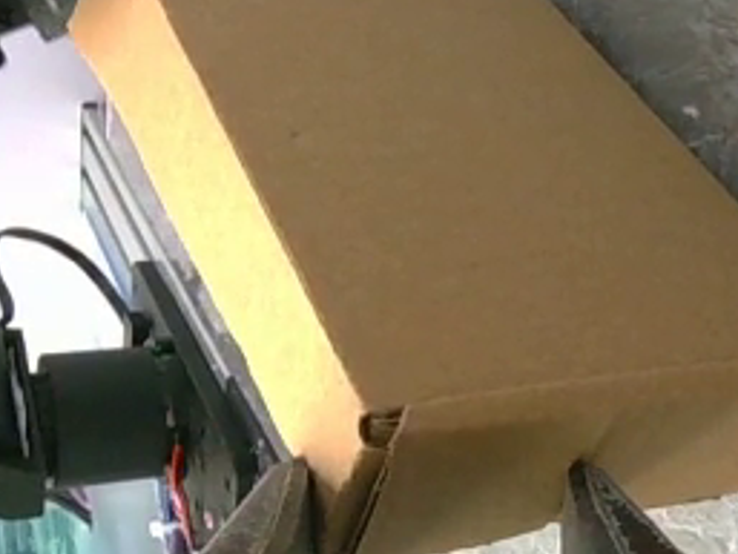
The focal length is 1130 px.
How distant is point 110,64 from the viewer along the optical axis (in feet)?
0.67

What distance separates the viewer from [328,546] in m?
0.14

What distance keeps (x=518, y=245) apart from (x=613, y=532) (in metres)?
0.05

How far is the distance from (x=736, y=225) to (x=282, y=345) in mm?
77

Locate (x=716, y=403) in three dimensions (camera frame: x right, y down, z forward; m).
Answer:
(0.046, 0.017, 0.145)

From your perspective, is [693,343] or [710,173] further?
[710,173]

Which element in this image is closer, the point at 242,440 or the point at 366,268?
the point at 366,268

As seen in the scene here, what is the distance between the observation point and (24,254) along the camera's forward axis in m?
0.81

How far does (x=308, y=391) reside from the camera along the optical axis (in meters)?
0.14

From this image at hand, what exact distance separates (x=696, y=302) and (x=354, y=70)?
6.7cm

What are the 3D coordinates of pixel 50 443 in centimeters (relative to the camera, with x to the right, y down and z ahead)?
(-13.7, 7.3, 49.3)

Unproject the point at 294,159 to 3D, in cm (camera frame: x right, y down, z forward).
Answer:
(-1.0, -1.6, 16.0)

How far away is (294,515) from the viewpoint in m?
0.13

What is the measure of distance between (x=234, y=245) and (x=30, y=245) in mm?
686

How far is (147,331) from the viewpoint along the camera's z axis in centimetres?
57.5

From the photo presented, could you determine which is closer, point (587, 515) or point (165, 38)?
point (587, 515)

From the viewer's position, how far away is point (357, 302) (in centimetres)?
13.8

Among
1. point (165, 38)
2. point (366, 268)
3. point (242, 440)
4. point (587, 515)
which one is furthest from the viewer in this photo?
point (242, 440)

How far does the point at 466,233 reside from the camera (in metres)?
0.15

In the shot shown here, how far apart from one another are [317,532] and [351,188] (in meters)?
0.05

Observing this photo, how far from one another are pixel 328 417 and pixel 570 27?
0.383ft

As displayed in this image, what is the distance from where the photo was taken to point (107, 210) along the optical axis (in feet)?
2.33

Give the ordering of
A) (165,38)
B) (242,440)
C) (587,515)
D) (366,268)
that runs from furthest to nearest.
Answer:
1. (242,440)
2. (165,38)
3. (366,268)
4. (587,515)
